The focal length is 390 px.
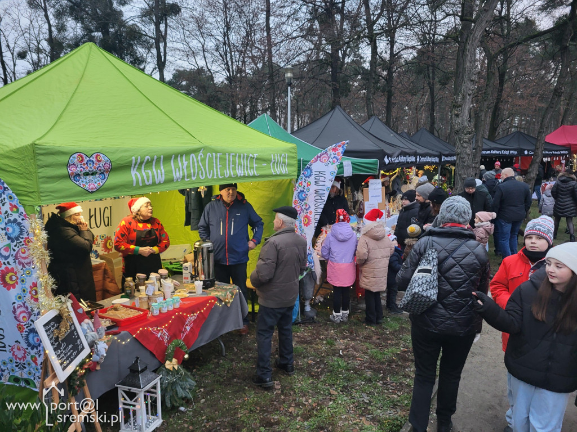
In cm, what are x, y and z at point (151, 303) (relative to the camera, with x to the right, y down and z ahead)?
(-124, 79, 351)

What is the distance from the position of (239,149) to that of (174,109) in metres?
0.86

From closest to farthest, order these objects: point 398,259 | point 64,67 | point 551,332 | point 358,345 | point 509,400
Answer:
point 551,332, point 509,400, point 64,67, point 358,345, point 398,259

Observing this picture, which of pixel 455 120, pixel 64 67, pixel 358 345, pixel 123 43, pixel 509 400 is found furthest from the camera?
pixel 123 43

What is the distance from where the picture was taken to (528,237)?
9.01ft

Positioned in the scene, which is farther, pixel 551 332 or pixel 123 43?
pixel 123 43

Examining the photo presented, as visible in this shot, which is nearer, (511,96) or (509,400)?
(509,400)

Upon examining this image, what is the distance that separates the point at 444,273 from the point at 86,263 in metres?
3.18

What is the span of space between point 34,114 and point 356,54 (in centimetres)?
1796

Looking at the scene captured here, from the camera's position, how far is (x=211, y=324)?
4.03 meters

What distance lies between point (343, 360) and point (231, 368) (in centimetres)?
124

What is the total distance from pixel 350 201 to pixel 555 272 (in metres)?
6.69

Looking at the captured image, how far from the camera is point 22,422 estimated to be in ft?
8.92

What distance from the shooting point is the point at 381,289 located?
16.8ft

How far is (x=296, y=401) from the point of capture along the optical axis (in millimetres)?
3533

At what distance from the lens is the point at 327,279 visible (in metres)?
5.39

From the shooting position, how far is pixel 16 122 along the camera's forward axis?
2908 millimetres

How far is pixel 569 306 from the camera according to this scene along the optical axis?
7.11 ft

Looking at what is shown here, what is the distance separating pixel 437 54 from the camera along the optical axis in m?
17.5

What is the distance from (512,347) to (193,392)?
8.77 ft

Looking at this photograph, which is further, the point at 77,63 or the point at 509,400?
the point at 77,63

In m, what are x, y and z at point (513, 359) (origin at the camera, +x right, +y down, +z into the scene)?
(1.41, 0.90, 2.43)

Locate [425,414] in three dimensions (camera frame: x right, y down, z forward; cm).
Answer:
(102, 148, 288)
